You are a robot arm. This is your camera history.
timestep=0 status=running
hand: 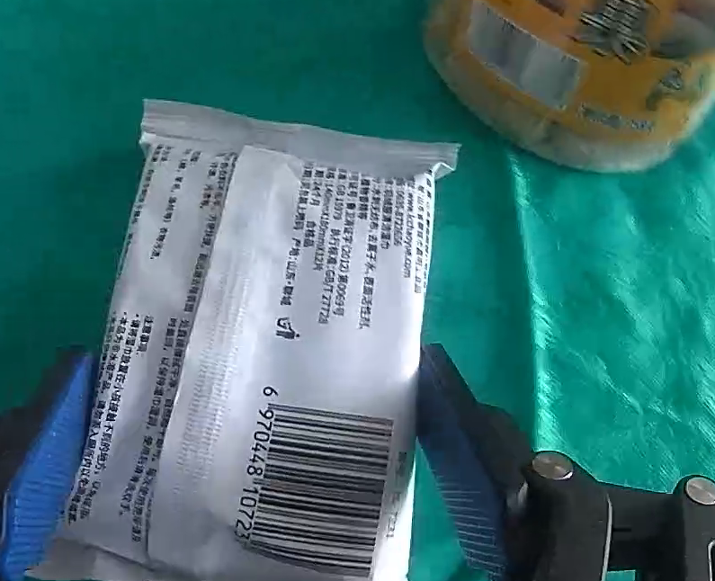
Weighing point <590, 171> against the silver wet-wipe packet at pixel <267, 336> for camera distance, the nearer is the silver wet-wipe packet at pixel <267, 336>.
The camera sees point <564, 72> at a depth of 0.127 m.
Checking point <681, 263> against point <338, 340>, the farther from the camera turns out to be point <681, 263>.
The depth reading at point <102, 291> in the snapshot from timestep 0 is 0.137 m.
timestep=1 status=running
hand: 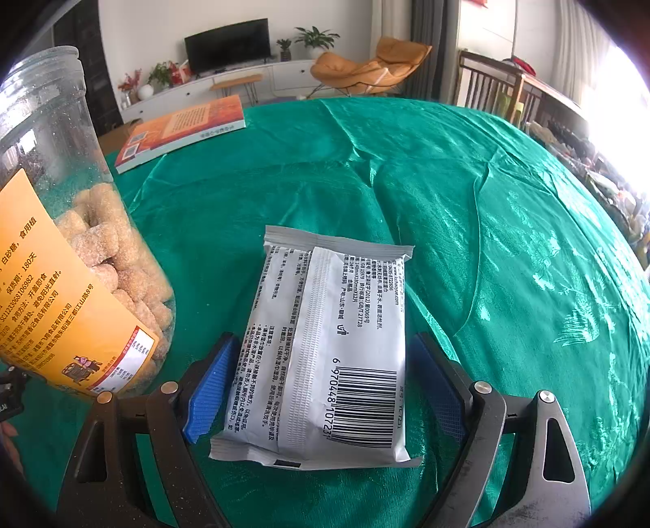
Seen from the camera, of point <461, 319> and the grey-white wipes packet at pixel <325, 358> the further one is point <461, 319>.
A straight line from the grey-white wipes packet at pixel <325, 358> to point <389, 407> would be 0.033 m long.
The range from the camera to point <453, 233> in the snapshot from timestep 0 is 0.151 m.
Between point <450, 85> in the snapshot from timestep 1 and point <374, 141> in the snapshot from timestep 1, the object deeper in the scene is point <450, 85> in the snapshot from timestep 1.
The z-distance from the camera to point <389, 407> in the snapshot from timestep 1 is 0.083 m.
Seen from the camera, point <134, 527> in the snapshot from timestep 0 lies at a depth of 0.092 m.
